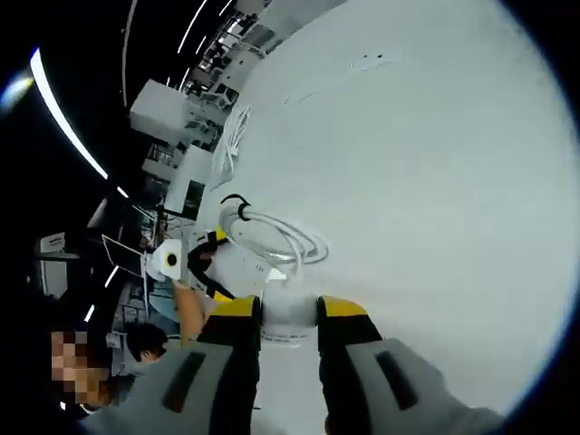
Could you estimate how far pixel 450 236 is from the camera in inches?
4.82

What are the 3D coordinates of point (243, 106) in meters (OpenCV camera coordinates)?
(-0.195, -0.472, 0.710)

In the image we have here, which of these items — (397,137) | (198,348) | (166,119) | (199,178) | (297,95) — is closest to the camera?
(198,348)

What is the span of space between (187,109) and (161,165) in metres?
2.198

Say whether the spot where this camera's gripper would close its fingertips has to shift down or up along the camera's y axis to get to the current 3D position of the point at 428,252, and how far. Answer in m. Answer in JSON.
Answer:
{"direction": "up", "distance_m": 0.023}

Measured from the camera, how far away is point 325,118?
288mm

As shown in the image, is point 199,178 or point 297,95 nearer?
point 297,95

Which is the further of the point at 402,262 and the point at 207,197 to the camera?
the point at 207,197

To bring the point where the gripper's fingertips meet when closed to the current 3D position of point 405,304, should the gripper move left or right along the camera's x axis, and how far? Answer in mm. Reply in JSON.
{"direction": "right", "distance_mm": 96}

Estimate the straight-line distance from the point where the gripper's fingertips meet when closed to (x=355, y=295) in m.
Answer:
0.085

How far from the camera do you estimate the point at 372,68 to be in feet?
0.748

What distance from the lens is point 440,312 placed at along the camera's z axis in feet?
0.359

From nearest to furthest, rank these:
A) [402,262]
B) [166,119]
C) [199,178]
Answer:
[402,262] < [199,178] < [166,119]

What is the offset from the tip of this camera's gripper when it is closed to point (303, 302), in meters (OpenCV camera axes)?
(-0.003, -0.008, -0.029)

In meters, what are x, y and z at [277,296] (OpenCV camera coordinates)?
(-0.006, 0.045, 0.101)

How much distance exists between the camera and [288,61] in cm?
50.8

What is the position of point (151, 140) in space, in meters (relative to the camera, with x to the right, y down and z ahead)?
(-3.786, -2.089, 4.002)

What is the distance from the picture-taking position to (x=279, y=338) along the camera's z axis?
3.81 inches

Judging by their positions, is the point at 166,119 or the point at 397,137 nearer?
the point at 397,137

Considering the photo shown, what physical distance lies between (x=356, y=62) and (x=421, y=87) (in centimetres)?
16.5

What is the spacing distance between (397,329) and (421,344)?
0.031 m

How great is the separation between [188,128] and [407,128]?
4.976m

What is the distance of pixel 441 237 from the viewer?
0.424ft

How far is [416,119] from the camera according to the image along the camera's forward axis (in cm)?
16.6

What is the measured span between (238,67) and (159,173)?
425.8 cm

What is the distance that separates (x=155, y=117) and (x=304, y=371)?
5181mm

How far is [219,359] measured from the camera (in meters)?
0.050
